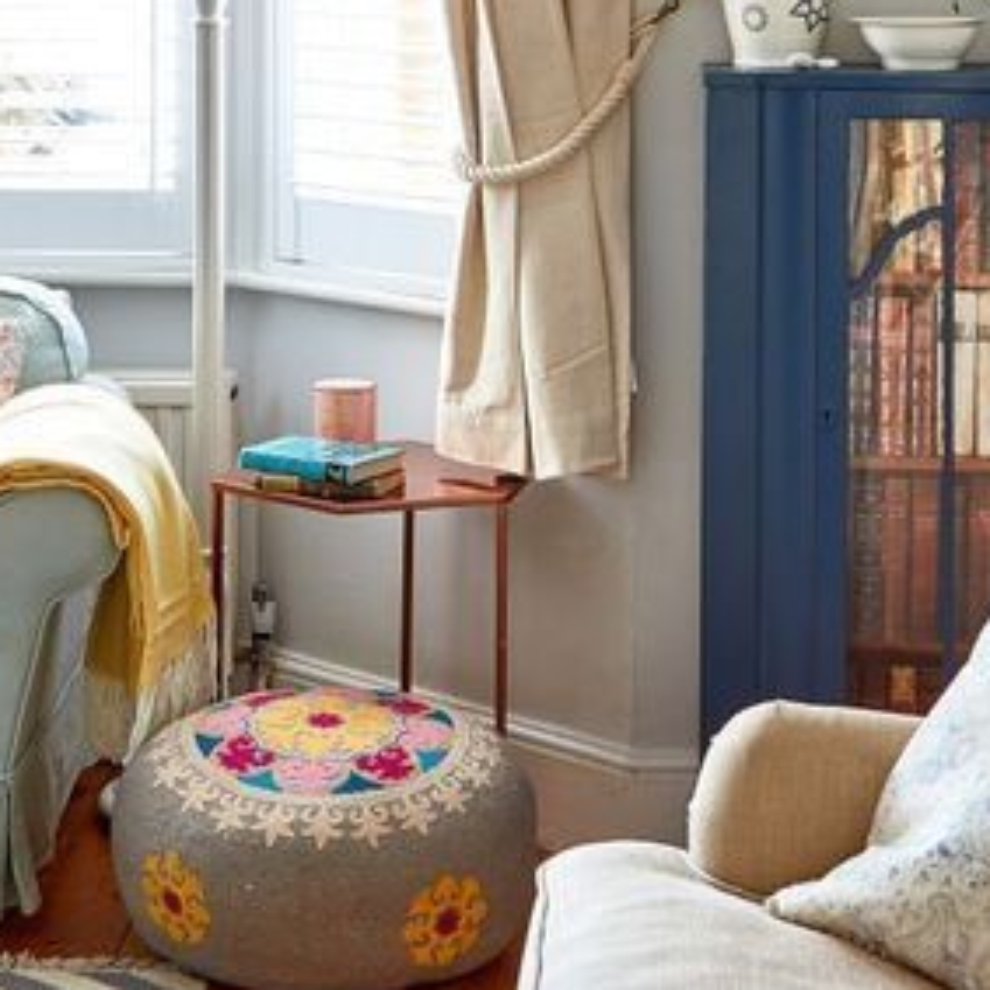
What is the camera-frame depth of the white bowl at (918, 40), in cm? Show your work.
Edge pixels: (860, 39), (978, 35)
Physical span across the view ≈ 16.5 cm
Span in pixels = √((978 − 860)² + (39 − 35)²) = 118 px
Focal length ≈ 3230 px
Distance from the camera = focal length × physical span / span in pixels = 3230 × 16.5 / 118 = 451.7 cm
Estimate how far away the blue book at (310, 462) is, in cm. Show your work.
Edge pixels: (237, 457), (400, 475)
Physical span across the view ≈ 23.7 cm
Span in pixels = √((400 − 237)² + (475 − 457)²) = 164 px
Distance from the camera = focal length × physical span / span in pixels = 3230 × 23.7 / 164 = 466.8 cm
